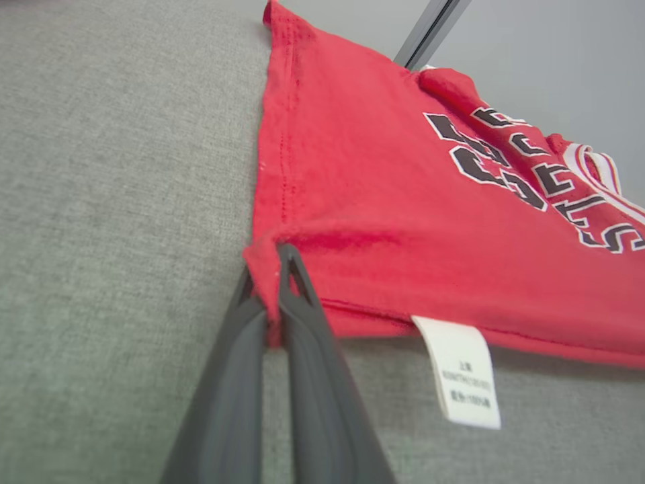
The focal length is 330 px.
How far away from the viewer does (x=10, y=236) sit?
0.09 meters

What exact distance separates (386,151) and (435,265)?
83mm

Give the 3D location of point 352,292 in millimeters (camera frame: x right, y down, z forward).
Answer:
(11, 19, 128)

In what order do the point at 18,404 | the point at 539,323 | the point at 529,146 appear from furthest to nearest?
the point at 529,146 → the point at 539,323 → the point at 18,404

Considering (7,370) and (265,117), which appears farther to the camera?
(265,117)

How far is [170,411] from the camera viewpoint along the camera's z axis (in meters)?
0.09

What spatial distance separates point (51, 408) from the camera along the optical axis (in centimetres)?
7.7

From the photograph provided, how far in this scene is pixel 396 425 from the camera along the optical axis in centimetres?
11.9

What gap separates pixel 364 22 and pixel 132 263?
679 mm

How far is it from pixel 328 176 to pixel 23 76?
0.492ft

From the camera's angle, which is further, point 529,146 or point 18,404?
point 529,146

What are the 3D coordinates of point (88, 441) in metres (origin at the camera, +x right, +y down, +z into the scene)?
(-0.060, 0.052, 0.078)

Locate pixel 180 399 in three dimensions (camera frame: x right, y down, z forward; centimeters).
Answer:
(-4.1, 4.6, 9.2)

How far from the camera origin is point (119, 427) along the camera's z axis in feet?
0.27

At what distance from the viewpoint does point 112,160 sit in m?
0.12

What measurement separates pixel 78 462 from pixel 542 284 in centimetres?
20.7

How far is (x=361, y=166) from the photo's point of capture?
0.623 feet

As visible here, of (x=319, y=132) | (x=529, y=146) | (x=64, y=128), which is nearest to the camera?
(x=64, y=128)

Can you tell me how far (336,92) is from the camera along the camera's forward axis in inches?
8.87

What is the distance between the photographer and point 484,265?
0.569 feet

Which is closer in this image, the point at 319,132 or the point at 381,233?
the point at 381,233

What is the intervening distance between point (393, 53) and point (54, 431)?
759mm

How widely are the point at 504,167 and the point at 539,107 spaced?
0.63m
